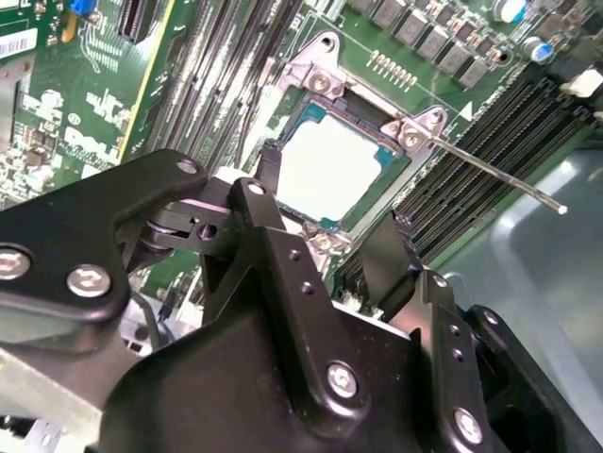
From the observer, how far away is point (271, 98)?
15.9cm

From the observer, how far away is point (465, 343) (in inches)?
3.53

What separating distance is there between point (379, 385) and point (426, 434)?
0.011 metres

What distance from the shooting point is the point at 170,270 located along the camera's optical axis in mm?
228

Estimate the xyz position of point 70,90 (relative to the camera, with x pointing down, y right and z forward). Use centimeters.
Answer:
(-6.0, -10.2, 16.2)

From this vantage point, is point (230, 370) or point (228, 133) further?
point (228, 133)

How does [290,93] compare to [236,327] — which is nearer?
[236,327]

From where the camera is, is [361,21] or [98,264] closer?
[98,264]

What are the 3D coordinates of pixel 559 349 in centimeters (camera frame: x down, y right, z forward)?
(4.6, 9.6, 13.8)

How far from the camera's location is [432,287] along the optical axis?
0.368ft

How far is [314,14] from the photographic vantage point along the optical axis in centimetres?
13.9

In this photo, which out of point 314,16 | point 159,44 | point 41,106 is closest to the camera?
point 159,44

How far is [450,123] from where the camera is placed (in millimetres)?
162

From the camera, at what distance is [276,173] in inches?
4.98

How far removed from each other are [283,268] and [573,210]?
0.478ft

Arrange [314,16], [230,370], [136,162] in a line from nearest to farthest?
[230,370] < [136,162] < [314,16]

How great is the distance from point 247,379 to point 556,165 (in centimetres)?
17.7

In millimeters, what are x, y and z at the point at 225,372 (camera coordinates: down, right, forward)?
(24, -12, 61)

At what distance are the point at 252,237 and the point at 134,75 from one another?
0.110m

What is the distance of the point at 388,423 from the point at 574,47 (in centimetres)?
14.6

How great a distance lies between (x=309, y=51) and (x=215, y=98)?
0.044 m

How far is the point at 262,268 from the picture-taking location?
8.3 centimetres

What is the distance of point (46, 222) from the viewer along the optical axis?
65 mm
